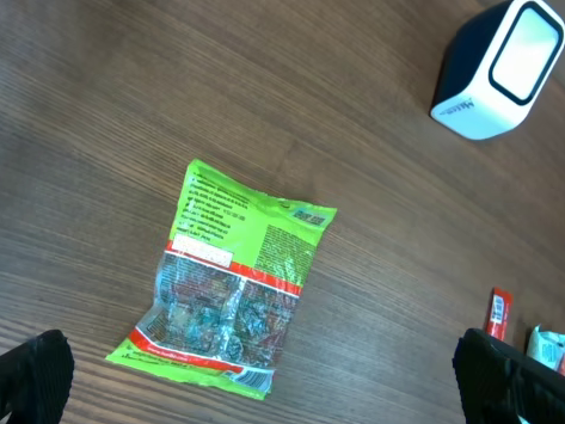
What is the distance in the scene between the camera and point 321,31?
1.229 ft

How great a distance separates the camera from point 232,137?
331 mm

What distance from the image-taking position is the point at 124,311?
289mm

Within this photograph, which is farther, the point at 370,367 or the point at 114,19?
the point at 370,367

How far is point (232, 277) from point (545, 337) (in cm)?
43.9

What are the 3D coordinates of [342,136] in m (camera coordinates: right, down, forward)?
(0.058, -0.074, 0.385)

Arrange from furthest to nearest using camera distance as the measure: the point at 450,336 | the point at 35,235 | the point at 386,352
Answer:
the point at 450,336 → the point at 386,352 → the point at 35,235

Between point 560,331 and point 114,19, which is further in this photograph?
point 560,331

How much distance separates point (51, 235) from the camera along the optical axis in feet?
0.876

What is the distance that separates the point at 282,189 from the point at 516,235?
34.5 cm

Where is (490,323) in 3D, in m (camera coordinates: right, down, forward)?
(0.254, 0.136, 0.482)

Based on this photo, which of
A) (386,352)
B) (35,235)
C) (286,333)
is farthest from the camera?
(386,352)

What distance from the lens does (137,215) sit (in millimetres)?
295

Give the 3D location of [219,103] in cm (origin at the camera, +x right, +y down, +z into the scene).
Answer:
(-5.4, -9.2, 32.6)

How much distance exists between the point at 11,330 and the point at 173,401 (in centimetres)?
13.2

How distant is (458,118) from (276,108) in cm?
21.1

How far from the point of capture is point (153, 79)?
301 millimetres

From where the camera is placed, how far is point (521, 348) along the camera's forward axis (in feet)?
1.688

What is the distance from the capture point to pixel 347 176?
0.386 metres

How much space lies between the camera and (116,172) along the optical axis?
28.7cm

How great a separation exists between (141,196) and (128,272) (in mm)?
59

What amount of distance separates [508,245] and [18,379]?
54.7cm
